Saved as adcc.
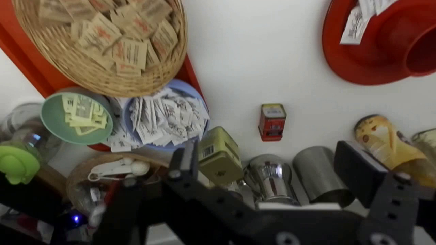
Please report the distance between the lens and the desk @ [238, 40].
about 43.6 centimeters

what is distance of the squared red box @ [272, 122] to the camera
about 50.1 centimeters

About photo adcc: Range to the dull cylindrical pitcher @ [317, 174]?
about 56.7 centimeters

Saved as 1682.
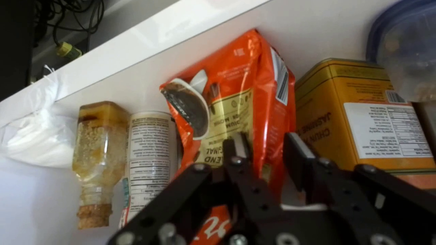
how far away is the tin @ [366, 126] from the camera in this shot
about 19.0 centimeters

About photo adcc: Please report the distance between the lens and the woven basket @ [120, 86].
about 44.3 centimeters

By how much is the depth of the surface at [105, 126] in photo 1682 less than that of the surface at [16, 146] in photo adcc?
20.2 centimeters

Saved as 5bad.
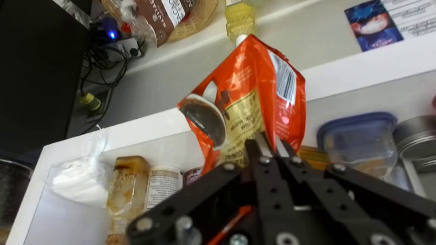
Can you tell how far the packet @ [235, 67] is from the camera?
about 17.0 centimeters

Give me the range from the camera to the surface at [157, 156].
about 35.3 centimeters

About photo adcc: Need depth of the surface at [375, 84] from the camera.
about 48.4 centimeters

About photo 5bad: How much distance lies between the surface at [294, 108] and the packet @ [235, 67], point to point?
about 4.9 centimeters

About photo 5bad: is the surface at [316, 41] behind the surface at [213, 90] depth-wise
yes

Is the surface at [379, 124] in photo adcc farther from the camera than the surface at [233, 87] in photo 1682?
yes

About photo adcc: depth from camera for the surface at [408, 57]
about 41.7 centimeters

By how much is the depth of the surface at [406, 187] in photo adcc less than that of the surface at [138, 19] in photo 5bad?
50.4 centimeters

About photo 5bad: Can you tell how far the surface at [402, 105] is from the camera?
about 25.0 centimeters

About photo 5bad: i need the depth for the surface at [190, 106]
about 18.0 centimeters

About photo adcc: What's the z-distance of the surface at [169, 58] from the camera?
about 41.4 centimeters

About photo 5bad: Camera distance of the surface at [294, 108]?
about 17.2 centimeters

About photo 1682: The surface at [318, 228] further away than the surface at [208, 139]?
no

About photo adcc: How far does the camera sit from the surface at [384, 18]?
about 41.9 centimeters

